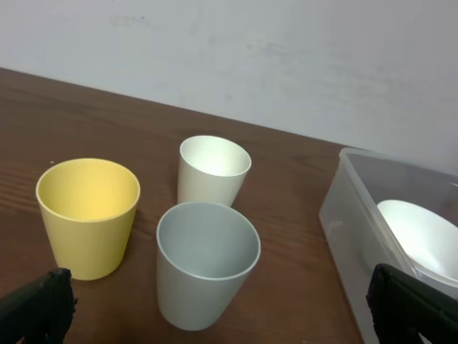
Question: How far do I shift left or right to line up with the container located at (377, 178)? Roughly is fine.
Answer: 20 centimeters to the right

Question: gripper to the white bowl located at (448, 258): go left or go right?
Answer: right

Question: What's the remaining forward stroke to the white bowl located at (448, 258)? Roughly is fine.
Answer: 20 centimeters

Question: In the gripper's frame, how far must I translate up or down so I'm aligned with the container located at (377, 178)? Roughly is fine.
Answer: 10 centimeters down

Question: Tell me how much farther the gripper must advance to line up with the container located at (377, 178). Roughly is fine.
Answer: 27 centimeters

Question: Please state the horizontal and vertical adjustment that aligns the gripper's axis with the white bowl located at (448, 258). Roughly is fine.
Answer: 26 centimeters to the right; 17 centimeters down

